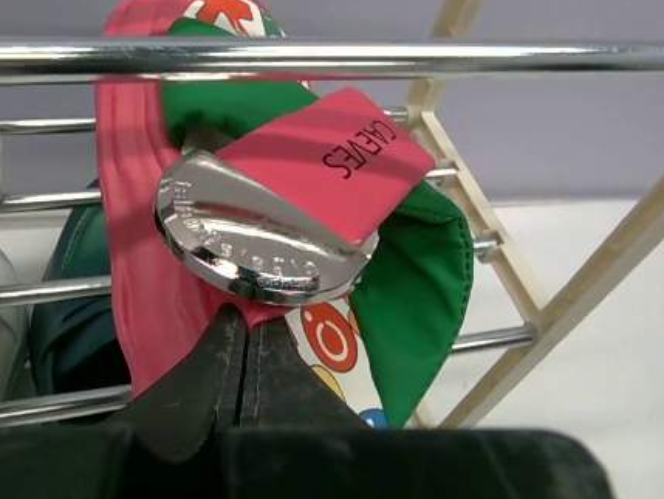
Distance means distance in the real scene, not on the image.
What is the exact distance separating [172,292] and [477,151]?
0.50 meters

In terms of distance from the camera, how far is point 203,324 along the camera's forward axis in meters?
0.14

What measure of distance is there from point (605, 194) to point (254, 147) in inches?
25.16

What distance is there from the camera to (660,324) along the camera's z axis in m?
0.61

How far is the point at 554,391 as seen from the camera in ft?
1.74

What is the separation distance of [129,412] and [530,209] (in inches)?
25.49

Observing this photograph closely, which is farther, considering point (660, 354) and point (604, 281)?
point (660, 354)

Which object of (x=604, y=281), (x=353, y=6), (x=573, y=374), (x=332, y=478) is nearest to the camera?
(x=332, y=478)

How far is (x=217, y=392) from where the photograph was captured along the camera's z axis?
0.09m

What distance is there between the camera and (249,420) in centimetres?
7.9

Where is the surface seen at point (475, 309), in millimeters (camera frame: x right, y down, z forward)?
(130, 55, 568)

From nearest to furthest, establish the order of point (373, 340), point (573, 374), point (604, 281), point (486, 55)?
point (486, 55)
point (373, 340)
point (604, 281)
point (573, 374)

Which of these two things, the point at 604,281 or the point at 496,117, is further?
the point at 496,117

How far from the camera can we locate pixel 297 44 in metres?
0.13

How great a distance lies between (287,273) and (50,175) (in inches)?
17.25

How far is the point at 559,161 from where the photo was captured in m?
0.64

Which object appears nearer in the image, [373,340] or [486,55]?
[486,55]

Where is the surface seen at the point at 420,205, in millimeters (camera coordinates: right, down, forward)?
(28, -14, 199)

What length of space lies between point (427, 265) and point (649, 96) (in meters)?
0.49

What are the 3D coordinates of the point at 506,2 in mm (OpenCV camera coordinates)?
(132, -188, 472)

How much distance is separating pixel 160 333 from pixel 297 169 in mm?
52

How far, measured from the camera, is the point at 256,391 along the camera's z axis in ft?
0.30

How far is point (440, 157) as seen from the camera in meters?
0.38
